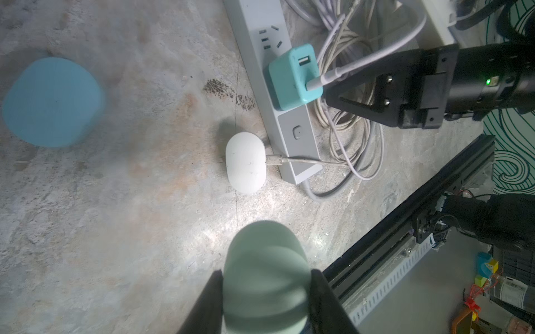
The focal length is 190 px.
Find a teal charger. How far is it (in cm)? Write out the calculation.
Location: (291, 78)
Opposite edges: (273, 84), (319, 70)
Size in pixels = √((319 − 273)² + (84 − 70)²) = 48 px
Real size ≈ 4.1 cm
Depth = focal length × real size ÷ size in pixels = 190 × 4.1 ÷ 48 = 16.2 cm
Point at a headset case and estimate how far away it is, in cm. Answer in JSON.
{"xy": [245, 162], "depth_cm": 18.4}
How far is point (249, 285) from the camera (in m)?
0.079
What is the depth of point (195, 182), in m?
0.198
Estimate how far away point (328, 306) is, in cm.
6.8
